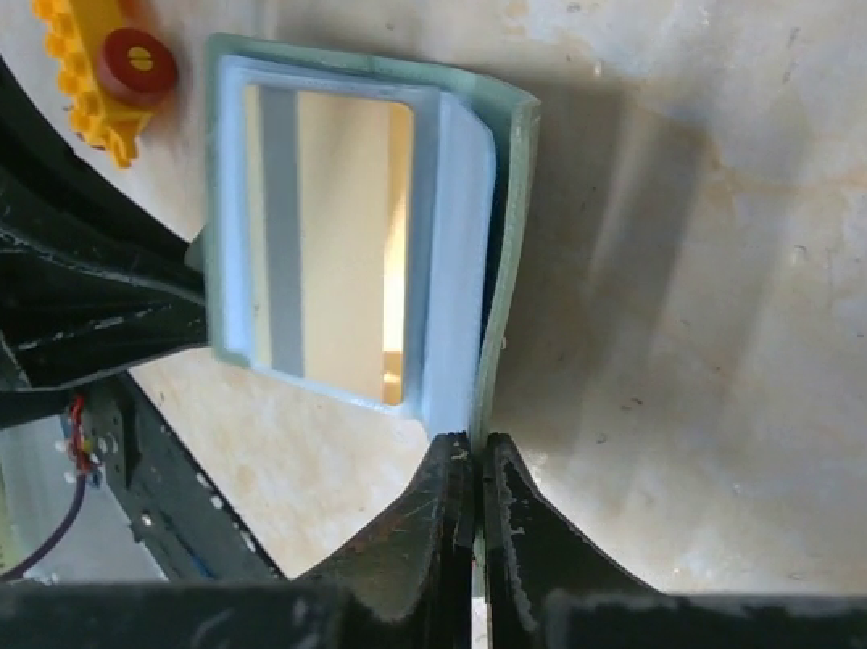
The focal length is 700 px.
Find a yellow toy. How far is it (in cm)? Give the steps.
Pixel: (118, 70)
Opposite edges: (60, 69), (155, 37)
Apparent size = √((155 − 60)² + (69 − 37)²) = 100 px
Real size ≈ 4.1 cm
Depth = focal length × real size ÷ apparent size = 700 × 4.1 ÷ 100 = 28.7 cm
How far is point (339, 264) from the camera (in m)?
0.193
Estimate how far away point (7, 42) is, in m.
0.427
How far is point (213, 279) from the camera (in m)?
0.219
